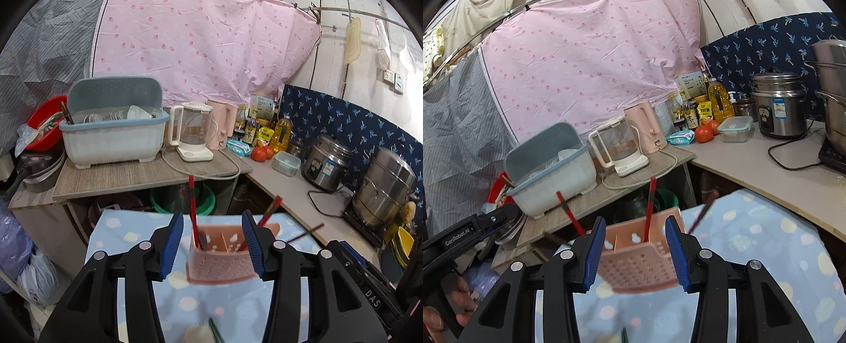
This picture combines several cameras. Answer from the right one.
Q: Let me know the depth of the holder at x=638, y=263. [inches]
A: 10.0 inches
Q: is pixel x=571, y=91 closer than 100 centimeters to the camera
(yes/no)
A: yes
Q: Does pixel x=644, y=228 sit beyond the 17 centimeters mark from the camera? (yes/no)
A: yes
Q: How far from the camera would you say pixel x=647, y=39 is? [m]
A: 0.832 meters
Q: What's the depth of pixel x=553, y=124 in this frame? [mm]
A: 683 millimeters
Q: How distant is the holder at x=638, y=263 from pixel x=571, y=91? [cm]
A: 83.6 centimeters
